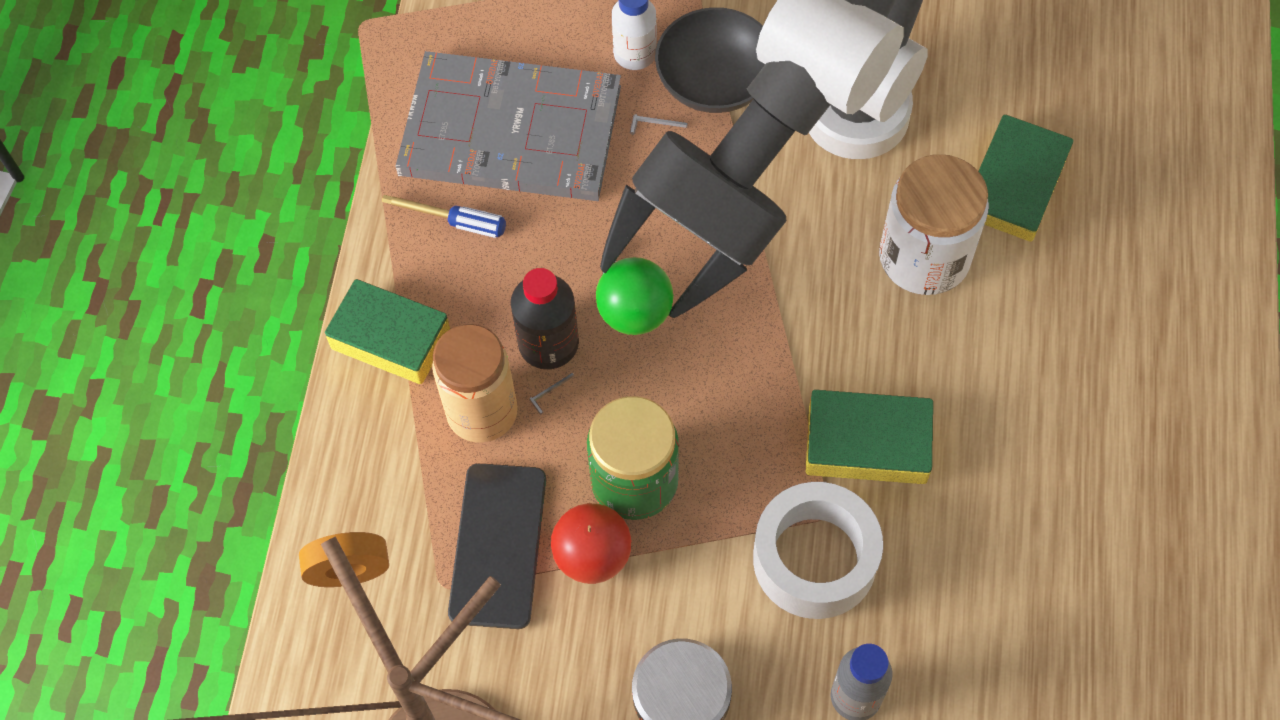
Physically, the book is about 0.20 m in length.
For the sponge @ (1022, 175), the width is 0.07 m.
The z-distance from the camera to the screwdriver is 1.65 m.
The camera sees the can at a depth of 1.44 m.
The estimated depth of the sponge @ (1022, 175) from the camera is 1.66 m.
